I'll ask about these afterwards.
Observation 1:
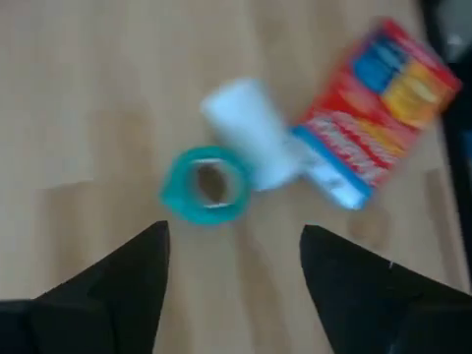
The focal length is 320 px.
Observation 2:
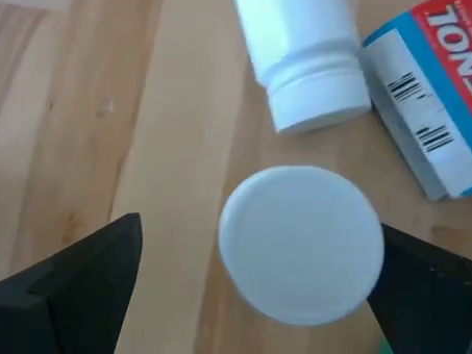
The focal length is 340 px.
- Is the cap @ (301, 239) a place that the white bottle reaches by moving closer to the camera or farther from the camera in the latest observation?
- closer
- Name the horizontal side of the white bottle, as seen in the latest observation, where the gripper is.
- left
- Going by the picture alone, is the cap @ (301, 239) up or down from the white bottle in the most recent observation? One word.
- down
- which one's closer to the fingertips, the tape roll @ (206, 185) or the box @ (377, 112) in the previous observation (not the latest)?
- the tape roll
